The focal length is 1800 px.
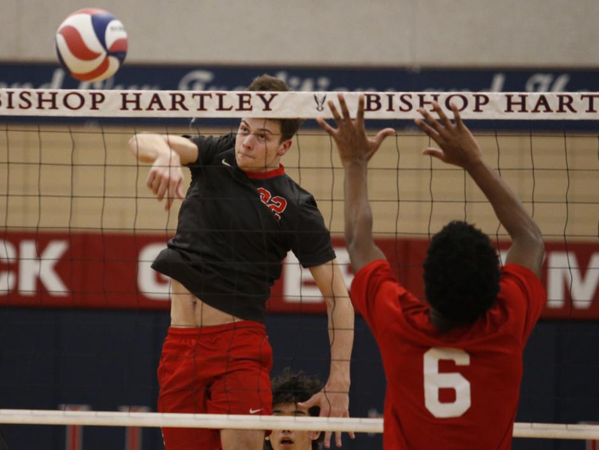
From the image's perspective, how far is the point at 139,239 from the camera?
16.8 m

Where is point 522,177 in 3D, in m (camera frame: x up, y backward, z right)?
(0.44, -16.75, 2.07)

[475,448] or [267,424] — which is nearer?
[475,448]

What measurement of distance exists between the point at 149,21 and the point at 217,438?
10.1 m

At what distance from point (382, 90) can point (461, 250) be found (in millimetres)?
11517

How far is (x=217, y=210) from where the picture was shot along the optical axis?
342 inches

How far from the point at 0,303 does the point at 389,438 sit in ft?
36.3

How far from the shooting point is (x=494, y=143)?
54.2 ft

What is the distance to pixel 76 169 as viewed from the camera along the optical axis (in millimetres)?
17704

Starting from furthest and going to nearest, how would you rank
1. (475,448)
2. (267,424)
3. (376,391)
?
(376,391) → (267,424) → (475,448)

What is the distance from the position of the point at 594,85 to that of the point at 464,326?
11610 millimetres

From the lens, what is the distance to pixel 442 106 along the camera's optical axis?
312 inches

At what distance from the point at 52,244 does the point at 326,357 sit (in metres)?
2.83

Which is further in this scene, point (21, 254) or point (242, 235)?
point (21, 254)

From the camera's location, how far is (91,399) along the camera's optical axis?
1667 cm

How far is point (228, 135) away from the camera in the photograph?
900 cm

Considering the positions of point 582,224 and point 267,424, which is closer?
point 267,424

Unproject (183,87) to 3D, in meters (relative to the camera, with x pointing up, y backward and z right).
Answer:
(1.34, -17.56, -1.13)

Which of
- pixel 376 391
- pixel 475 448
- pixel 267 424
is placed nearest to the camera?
pixel 475 448

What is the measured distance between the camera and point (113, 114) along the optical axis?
813 centimetres

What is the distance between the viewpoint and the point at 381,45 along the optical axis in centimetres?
1784

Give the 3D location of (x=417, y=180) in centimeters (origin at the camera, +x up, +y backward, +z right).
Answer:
(42, -1703, 112)

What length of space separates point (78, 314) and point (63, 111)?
8.86 m
